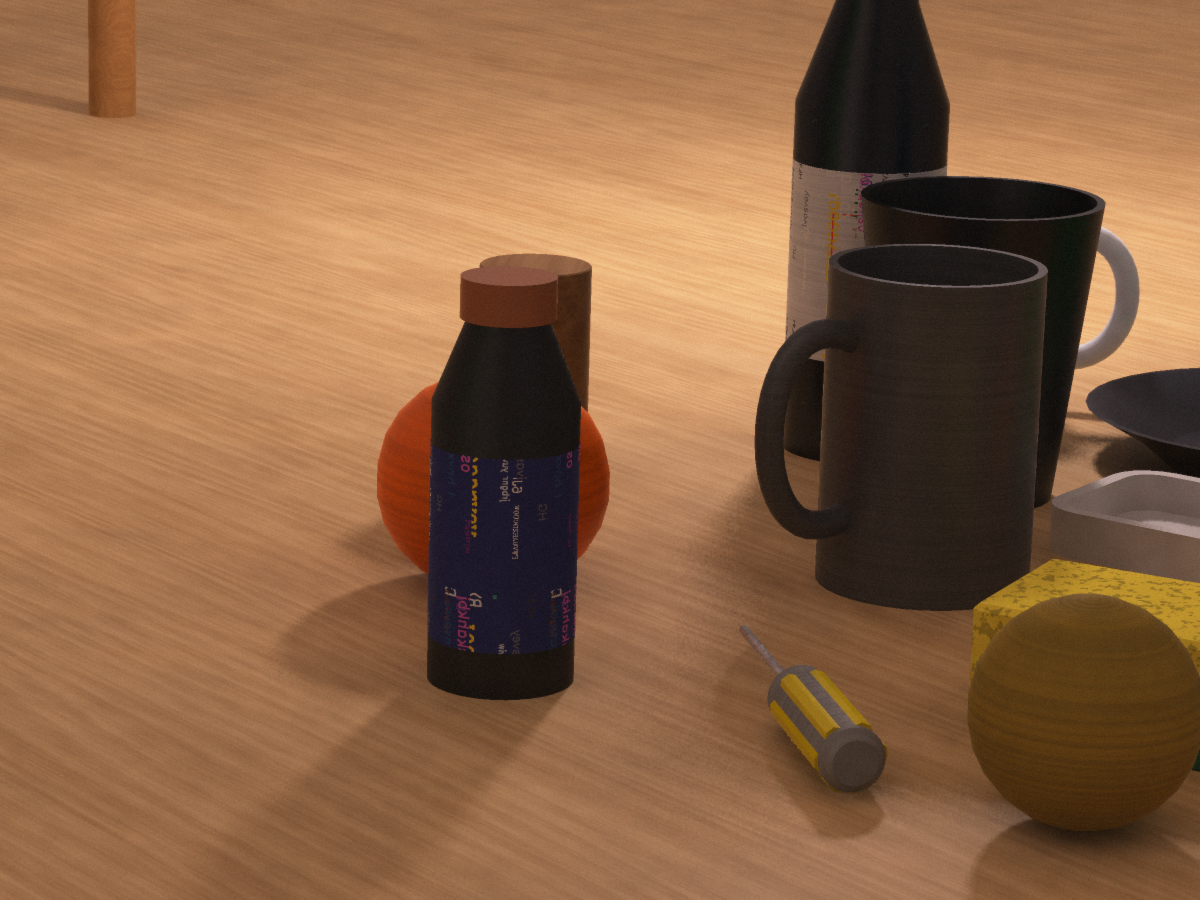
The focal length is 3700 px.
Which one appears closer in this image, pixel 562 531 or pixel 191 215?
pixel 562 531

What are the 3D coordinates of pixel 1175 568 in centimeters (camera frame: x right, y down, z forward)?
(20.1, 4.1, 129.4)

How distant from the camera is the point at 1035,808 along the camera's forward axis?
3.374ft

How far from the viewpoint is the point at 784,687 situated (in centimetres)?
110.8

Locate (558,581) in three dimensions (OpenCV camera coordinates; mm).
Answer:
(-13, 41, 1143)

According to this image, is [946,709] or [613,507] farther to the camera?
[613,507]

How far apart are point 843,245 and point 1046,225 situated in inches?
4.19

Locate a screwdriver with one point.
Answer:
(822,724)

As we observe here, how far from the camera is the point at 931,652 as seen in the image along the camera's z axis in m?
1.21

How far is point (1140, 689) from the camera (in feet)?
3.32

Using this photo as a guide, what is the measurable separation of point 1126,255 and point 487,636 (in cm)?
47.5

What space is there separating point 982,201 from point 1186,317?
0.33 meters

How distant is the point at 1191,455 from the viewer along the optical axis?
1407 millimetres

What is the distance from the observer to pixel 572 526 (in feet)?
3.76

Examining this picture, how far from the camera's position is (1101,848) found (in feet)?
3.39

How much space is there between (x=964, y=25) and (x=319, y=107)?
62.9 centimetres

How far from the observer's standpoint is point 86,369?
5.117 feet

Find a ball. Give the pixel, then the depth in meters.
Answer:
(1085,712), 1.009 meters

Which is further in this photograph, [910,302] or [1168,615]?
[910,302]
